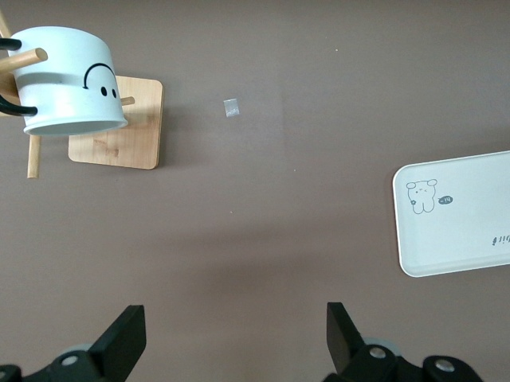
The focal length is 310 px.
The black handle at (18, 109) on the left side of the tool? yes
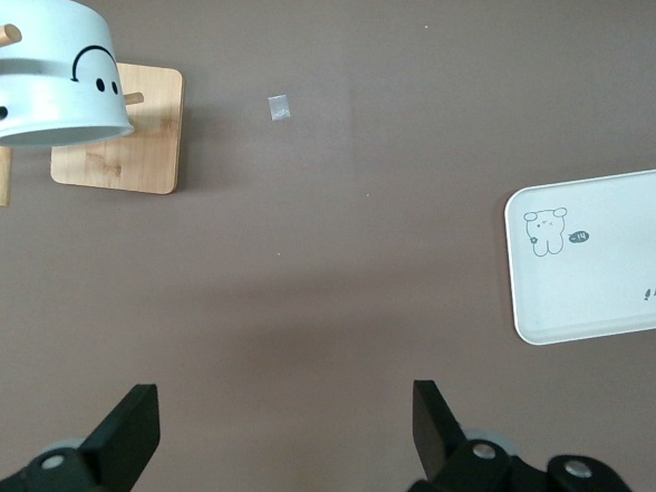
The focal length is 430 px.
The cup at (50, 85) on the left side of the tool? yes
